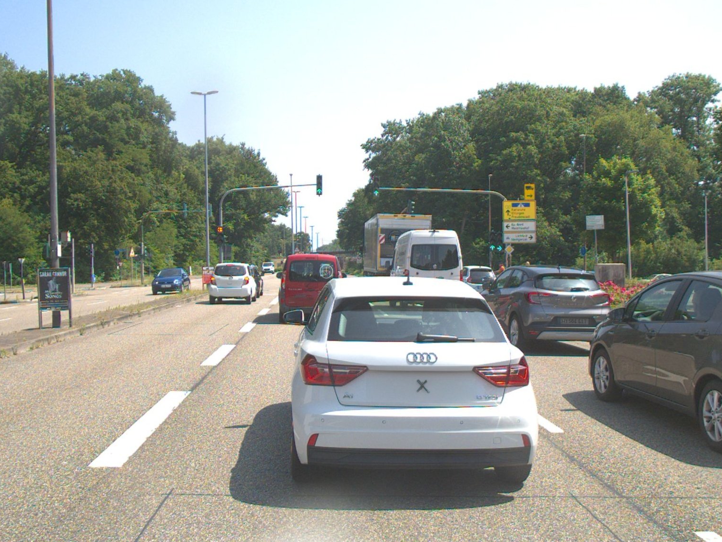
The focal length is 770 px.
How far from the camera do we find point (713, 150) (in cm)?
2486

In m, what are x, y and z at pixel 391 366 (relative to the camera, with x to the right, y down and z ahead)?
(0.19, 0.57, 4.87)

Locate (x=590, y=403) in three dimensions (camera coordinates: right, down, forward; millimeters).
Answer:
(2610, 1431, 8834)

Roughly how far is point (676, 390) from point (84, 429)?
5589mm

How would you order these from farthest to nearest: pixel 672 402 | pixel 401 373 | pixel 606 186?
pixel 606 186, pixel 672 402, pixel 401 373

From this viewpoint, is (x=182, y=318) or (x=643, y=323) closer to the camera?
(x=643, y=323)

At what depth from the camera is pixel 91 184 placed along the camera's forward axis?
78385 mm

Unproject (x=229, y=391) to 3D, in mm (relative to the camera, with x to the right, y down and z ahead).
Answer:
(-1614, 1398, 9364)

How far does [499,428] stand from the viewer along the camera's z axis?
4.83m

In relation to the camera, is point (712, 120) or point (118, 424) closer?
point (118, 424)

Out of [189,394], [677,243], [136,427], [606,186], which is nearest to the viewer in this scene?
[136,427]

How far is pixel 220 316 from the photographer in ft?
74.1

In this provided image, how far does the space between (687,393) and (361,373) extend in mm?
3732

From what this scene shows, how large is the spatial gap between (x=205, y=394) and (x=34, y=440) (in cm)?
271

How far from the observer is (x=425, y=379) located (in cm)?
489

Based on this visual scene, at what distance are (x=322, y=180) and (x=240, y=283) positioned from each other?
18245 mm

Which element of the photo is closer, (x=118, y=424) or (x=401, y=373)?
(x=401, y=373)

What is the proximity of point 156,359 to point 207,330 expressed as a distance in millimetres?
5522

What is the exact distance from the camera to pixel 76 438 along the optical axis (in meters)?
6.70

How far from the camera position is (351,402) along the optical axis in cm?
488

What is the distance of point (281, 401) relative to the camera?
345 inches

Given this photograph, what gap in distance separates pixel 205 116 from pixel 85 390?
111ft

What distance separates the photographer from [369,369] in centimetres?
492
